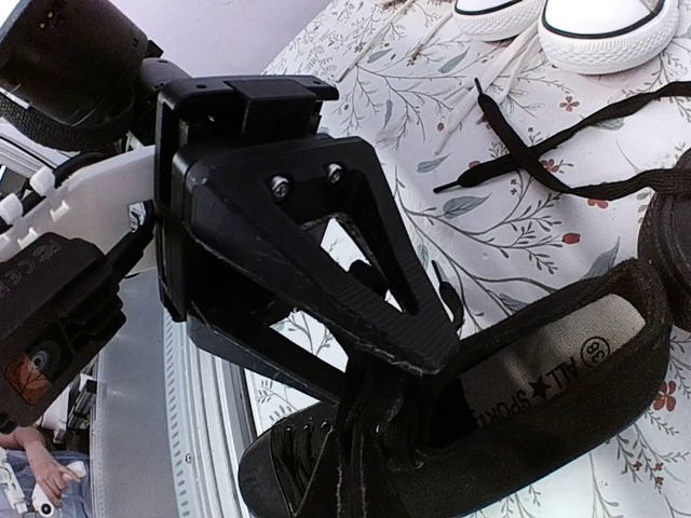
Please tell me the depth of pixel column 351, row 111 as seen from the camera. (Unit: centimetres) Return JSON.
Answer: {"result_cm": 33.8}
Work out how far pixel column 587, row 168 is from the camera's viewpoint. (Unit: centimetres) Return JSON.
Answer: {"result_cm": 16.8}
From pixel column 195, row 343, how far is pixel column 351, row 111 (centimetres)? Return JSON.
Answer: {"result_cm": 27.9}
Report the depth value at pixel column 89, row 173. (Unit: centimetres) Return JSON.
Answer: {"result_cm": 9.9}
